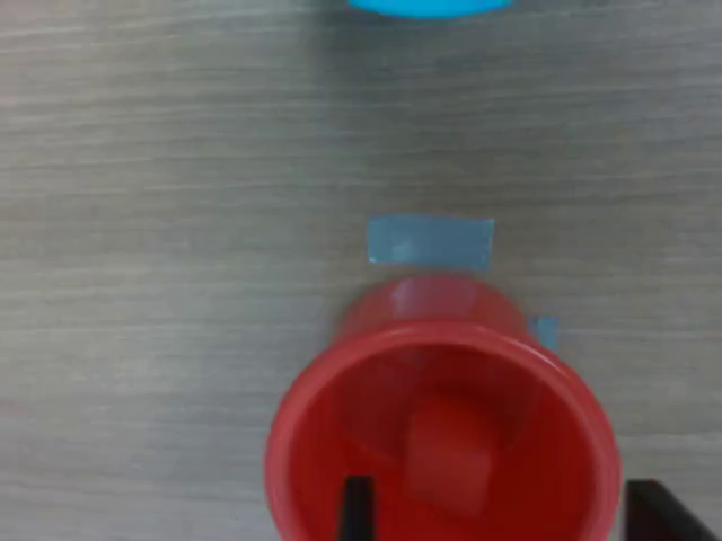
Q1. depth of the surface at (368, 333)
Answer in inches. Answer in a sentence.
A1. The distance from the camera to the surface at (368, 333) is 7.1in.

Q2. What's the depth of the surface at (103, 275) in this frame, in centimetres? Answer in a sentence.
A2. Seen from the camera, the surface at (103, 275) lies at a depth of 25.6cm.

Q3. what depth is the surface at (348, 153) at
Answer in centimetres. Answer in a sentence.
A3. From the viewpoint of this photo, the surface at (348, 153) is 23.6cm away.

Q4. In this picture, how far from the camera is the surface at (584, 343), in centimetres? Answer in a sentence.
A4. The z-distance from the camera to the surface at (584, 343) is 25.0cm.

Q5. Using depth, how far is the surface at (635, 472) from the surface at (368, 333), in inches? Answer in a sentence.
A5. The straight-line distance between the surface at (635, 472) and the surface at (368, 333) is 5.7in.

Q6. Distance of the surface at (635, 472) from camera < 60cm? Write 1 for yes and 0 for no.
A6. 1

